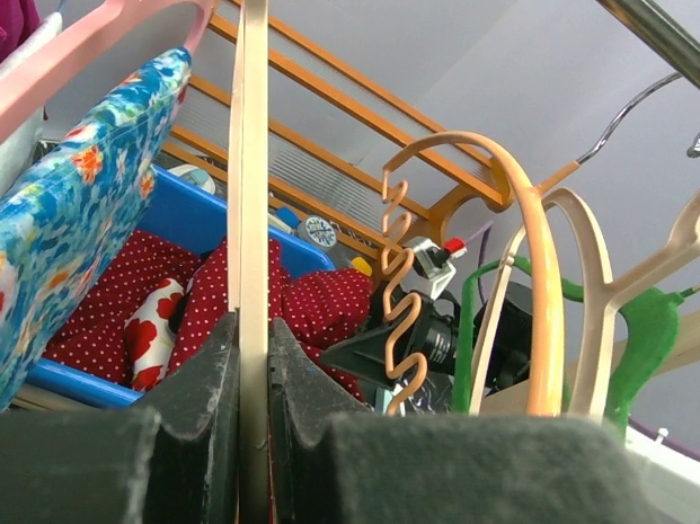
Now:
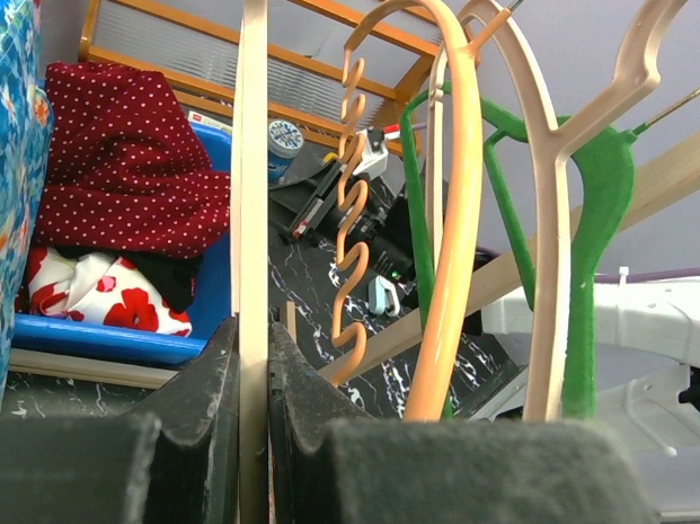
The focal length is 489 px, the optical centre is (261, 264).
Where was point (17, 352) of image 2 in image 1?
[27, 387]
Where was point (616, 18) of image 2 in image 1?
[639, 183]
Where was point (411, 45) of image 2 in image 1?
[453, 173]
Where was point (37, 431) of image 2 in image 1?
on the gripper
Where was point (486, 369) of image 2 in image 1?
hidden
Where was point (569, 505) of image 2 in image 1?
on the gripper
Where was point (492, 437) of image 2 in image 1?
on the gripper
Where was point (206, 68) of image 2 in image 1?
hidden
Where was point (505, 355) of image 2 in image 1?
hidden
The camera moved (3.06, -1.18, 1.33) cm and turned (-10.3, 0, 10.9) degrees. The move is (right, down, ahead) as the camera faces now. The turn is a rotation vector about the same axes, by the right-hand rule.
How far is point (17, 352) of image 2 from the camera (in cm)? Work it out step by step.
Match in image 1: (27, 387)
Lens distortion: small
Without the rotation = (27, 387) rotated by (10.3, 0, -10.9) degrees = (54, 337)
Disparity in x = 54 - 17 = 37 px
Pixels from centre = 54 - 261 = -207 px
Depth = (focal length * move right - pixels from centre * move ahead) / disparity = (489 * 3.06 - (-207) * 1.33) / 37 = (1496.34 - (-275.31)) / 37 = 1771.65 / 37 = 47.9 cm
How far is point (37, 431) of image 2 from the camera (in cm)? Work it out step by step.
Match in image 1: it moves with the camera, so can't triangulate
Depth: about 3.2 cm
